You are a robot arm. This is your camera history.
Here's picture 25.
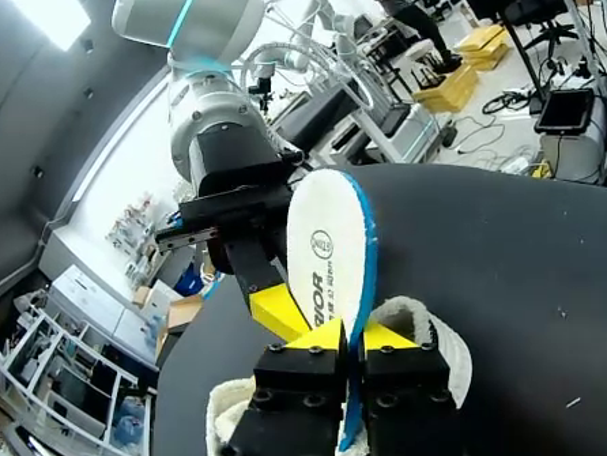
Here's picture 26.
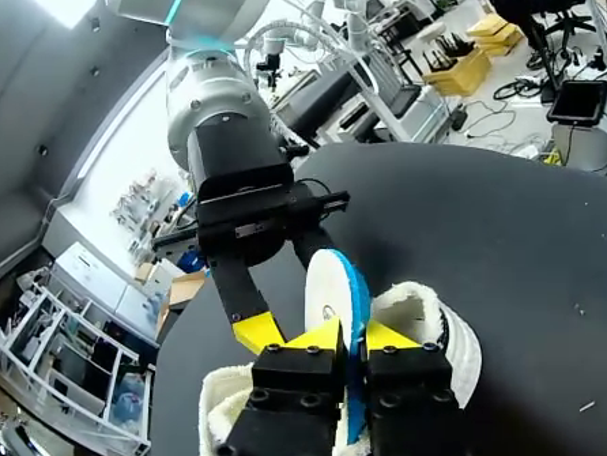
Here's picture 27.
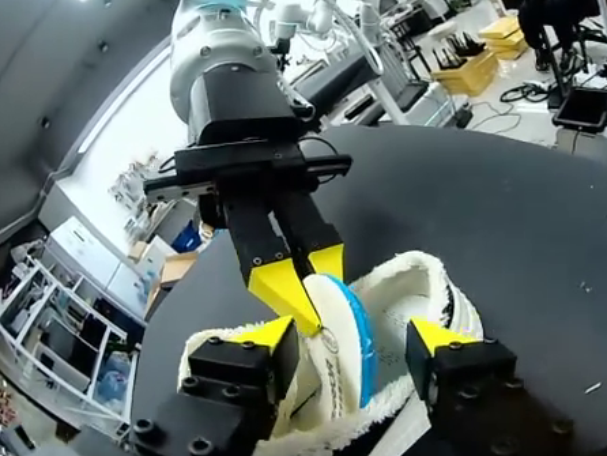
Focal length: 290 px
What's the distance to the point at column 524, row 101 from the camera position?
1.25 m
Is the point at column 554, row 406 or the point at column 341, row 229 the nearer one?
the point at column 554, row 406
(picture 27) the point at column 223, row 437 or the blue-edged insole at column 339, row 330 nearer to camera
the point at column 223, row 437
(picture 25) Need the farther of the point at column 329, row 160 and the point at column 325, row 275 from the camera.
the point at column 329, row 160
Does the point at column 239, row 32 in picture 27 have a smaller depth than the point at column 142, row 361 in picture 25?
yes
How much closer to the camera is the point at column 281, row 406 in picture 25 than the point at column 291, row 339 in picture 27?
0.04 m
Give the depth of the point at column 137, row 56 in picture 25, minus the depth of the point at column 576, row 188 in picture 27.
3.36 m
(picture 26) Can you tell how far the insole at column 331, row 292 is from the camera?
0.12 m
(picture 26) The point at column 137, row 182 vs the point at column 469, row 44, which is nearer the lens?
the point at column 469, row 44
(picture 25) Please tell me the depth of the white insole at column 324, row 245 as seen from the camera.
0.12 m
